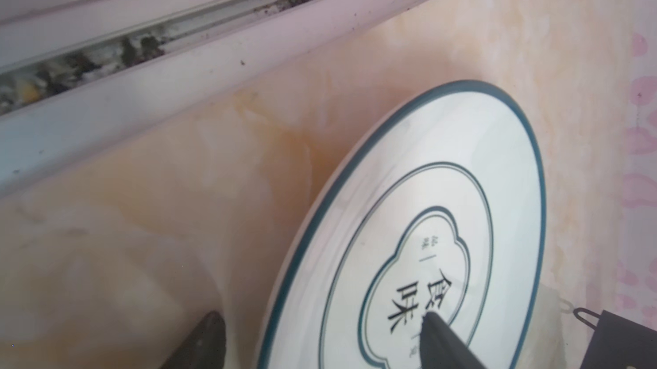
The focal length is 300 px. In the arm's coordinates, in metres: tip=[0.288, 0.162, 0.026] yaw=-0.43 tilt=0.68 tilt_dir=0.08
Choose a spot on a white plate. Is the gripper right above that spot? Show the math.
White plate: pixel (420, 234)
Spot straight below the gripper: (297, 311)
Offset right in the picture ≈ 0.072 m
Offset up in the picture ≈ 0.008 m
Picture right, in the arm's axes = (cos(yaw), sin(yaw)) = (cos(-0.43), sin(-0.43)) = (0.909, -0.417)
Picture up, in the arm's axes = (-sin(yaw), cos(yaw)) = (0.417, 0.909)
Move = offset right · picture right + offset up · picture up = 0.072 · (0.909, -0.417) + 0.008 · (0.417, 0.909) = (0.069, -0.023) m
New position = tip + move = (0.288, 0.162) + (0.069, -0.023) = (0.357, 0.139) m
Length of the move = √(0.069² + (-0.023)²) = 0.073 m
Lined up (within 0.02 m)? 0.073 ≥ 0.02, so no
